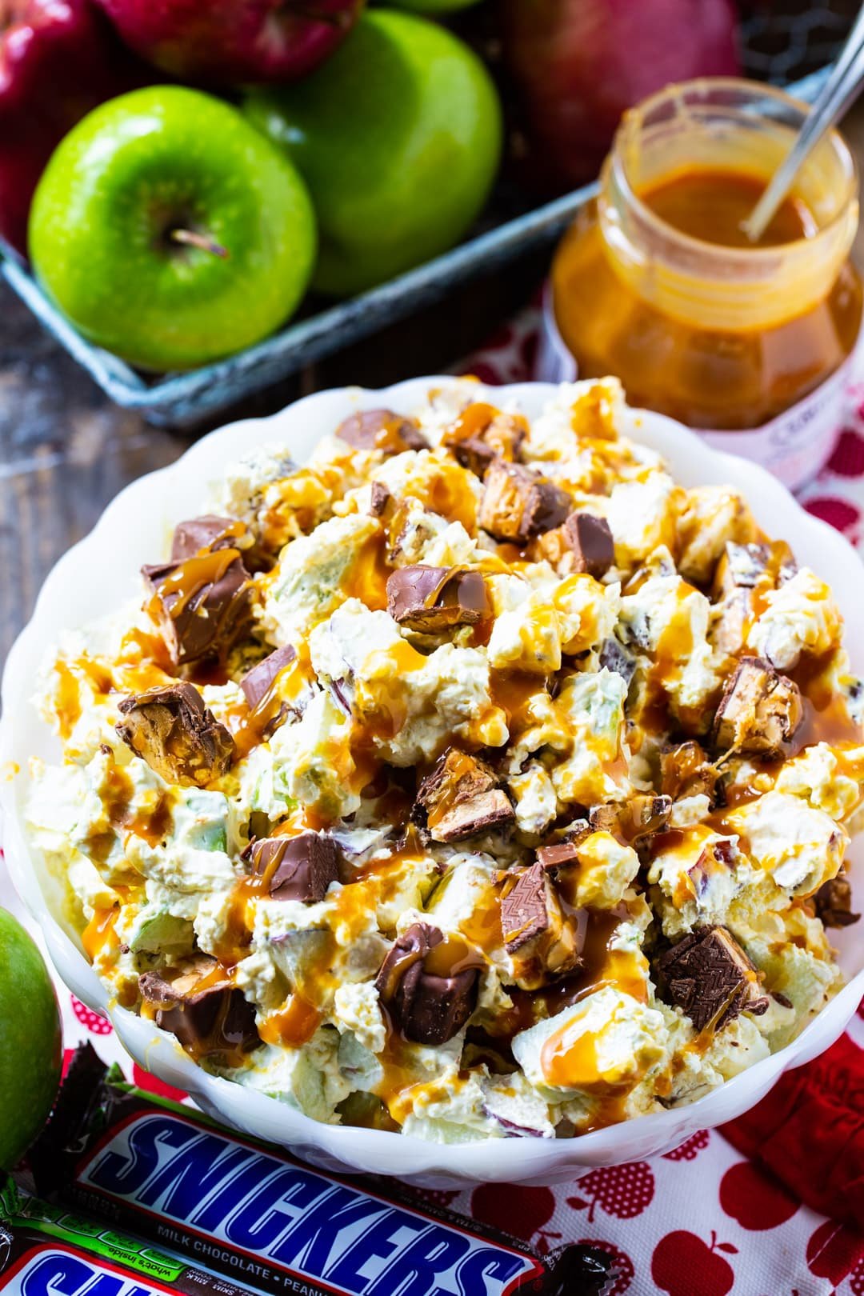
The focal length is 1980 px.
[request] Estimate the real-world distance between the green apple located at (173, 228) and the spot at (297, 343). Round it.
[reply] 5 centimetres.
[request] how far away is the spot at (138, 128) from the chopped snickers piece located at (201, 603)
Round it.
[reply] 16 centimetres.
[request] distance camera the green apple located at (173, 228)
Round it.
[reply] 53 centimetres.
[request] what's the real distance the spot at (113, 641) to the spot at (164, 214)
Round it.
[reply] 14 centimetres.
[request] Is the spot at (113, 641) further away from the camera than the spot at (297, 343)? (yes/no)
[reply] No.
